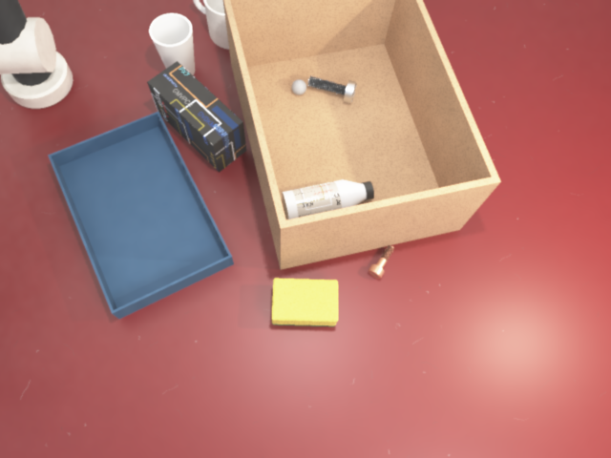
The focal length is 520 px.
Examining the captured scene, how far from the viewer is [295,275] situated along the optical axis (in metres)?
0.805

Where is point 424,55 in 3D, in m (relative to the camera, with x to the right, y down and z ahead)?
(0.188, -0.273, 0.818)

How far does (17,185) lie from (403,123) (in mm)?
655

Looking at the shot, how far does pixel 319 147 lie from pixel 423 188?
7.45 inches

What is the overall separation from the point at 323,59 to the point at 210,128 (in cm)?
29.1

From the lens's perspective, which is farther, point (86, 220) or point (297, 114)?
point (297, 114)

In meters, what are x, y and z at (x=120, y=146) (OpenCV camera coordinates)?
(-0.311, -0.139, 0.873)

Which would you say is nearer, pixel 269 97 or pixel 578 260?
pixel 578 260

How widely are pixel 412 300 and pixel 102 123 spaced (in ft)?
1.965

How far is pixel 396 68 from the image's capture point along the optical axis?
0.944m

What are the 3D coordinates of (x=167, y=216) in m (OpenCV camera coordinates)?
(-0.221, -0.021, 0.829)

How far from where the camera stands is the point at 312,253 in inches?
30.38

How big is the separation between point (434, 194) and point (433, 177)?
0.209 metres

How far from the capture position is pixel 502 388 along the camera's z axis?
0.754 metres

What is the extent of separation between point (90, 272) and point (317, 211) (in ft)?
1.183

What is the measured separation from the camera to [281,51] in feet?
3.050

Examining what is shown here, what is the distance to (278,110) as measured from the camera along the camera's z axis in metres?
0.915

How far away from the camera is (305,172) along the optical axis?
2.855 ft

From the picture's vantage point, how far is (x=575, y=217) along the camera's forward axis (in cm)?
86.5

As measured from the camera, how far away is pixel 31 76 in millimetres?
854
